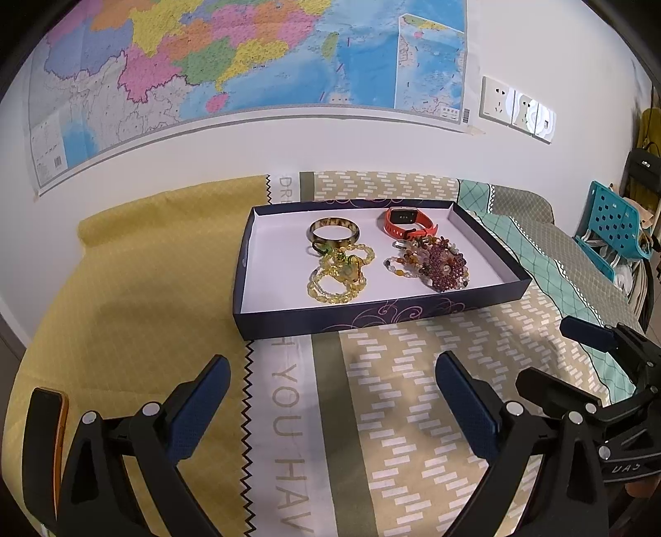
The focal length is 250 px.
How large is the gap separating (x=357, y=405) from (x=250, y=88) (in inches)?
16.41

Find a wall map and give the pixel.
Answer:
(248, 62)

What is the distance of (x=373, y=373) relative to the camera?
0.583ft

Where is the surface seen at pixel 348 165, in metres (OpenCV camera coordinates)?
(0.028, -0.200, 0.386)

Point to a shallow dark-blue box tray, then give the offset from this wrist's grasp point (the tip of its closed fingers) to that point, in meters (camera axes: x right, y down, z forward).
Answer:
(372,318), offset (0.033, -0.009, 0.070)

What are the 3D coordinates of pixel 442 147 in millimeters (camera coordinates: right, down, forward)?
(201, -252, 379)

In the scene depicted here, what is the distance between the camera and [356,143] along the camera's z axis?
1.194 ft

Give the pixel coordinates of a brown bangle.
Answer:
[334,233]

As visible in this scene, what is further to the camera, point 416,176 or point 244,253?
point 416,176

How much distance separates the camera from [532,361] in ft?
0.573

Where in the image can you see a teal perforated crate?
(611, 227)

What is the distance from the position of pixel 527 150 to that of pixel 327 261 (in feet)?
1.776

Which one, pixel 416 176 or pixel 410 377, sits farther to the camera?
pixel 416 176

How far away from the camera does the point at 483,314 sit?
220mm

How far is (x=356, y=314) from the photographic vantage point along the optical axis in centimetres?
19.5

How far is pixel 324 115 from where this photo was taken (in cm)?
32.7

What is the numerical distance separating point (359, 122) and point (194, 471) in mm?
462

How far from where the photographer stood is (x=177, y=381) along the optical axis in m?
0.161

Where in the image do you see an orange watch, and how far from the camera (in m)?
(407, 221), 0.336 m

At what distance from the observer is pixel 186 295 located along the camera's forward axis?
230 millimetres

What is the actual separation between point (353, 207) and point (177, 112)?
0.324 metres

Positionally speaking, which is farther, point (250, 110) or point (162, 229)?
point (162, 229)
